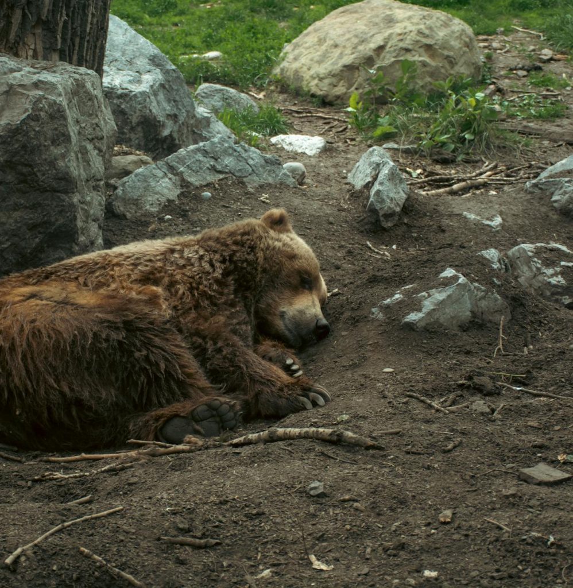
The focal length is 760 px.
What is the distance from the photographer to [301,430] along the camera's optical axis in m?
3.76

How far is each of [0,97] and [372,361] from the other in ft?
9.86

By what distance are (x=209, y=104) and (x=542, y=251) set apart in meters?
5.87

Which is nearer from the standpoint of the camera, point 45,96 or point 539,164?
point 45,96

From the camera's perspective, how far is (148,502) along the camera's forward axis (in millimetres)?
3113

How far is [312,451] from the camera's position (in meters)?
3.57

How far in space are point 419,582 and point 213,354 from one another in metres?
2.42

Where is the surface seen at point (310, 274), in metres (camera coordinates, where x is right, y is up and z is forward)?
(0.18, 0.15, 5.69)

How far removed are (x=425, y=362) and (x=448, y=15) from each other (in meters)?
8.76

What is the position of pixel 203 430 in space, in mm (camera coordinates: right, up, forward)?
(-461, -761, 4195)

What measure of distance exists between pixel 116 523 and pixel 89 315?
162cm

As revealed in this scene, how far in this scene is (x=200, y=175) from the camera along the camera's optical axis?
755 cm

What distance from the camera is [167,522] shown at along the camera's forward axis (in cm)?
291

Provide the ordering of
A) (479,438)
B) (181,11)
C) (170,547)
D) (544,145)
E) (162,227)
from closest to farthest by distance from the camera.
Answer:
(170,547)
(479,438)
(162,227)
(544,145)
(181,11)

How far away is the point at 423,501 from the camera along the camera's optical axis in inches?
118

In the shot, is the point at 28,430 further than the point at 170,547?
Yes

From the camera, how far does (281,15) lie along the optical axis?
15.0 metres

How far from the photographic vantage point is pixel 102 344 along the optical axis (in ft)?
13.7

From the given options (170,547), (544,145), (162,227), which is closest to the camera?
(170,547)

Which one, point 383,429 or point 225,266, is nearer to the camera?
point 383,429

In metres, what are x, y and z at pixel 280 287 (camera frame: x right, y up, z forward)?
(-0.04, 0.04, 5.51)

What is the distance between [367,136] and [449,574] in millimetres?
8154

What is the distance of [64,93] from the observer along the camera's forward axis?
5.29 m
